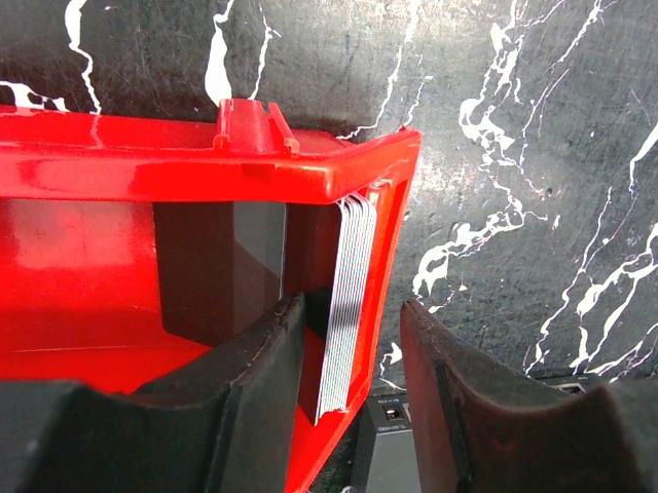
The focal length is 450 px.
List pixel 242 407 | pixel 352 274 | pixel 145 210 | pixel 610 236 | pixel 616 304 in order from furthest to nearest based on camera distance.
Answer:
pixel 616 304 → pixel 610 236 → pixel 145 210 → pixel 352 274 → pixel 242 407

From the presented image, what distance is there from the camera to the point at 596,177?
0.206 m

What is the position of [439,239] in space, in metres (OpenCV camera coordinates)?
(0.052, -0.003, 0.205)

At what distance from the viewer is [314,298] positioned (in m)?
0.136

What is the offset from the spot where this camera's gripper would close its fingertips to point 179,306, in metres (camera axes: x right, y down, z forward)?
(-0.068, 0.005, 0.035)

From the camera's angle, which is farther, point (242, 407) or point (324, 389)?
point (324, 389)

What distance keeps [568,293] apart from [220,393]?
227mm

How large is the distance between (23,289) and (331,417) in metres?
0.128

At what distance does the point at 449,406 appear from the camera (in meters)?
0.069

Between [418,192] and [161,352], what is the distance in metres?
0.130

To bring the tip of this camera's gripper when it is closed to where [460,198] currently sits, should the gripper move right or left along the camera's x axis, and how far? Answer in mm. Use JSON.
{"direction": "right", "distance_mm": 52}

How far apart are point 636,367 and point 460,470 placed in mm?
296

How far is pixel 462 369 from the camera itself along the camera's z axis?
0.082 m

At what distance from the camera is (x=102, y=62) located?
0.487 ft

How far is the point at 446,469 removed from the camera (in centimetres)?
7.0

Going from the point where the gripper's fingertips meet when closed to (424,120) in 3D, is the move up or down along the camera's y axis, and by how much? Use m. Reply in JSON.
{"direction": "up", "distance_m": 0.070}

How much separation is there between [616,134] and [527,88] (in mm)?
55

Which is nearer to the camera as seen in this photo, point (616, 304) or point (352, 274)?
point (352, 274)

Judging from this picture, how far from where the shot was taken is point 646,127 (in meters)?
0.198

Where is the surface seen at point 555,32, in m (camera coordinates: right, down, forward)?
(0.090, -0.085, 0.170)

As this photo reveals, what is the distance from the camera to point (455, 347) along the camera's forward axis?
9.5 cm

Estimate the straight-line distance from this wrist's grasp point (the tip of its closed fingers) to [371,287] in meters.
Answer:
0.014

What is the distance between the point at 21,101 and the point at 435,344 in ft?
0.494

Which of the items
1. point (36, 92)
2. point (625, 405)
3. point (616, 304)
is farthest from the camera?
point (616, 304)

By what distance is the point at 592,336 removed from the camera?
0.259 metres

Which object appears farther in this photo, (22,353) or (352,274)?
(22,353)

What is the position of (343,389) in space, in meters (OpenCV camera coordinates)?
(0.005, 0.047, 0.146)
